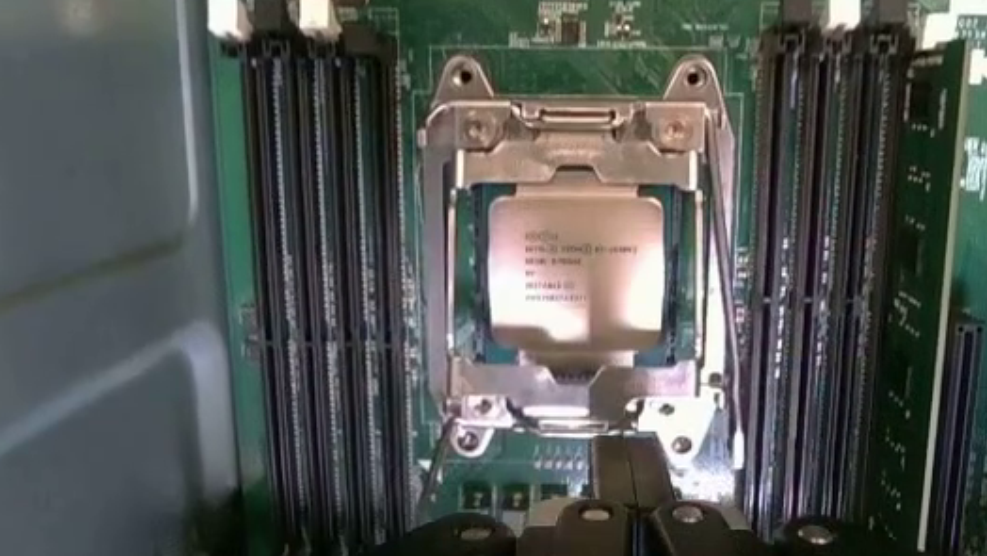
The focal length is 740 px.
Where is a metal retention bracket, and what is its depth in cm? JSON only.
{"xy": [577, 127], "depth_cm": 17.6}
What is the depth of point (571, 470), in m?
0.20
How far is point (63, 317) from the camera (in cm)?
13.7
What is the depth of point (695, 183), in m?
0.18
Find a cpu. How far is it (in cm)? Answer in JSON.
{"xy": [577, 268], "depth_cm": 18.0}
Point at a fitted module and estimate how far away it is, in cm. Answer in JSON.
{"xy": [929, 278], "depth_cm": 16.0}
